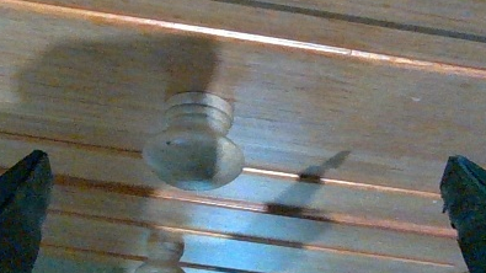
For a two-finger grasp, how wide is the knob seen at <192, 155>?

2.0 centimeters

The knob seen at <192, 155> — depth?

11.2 centimeters

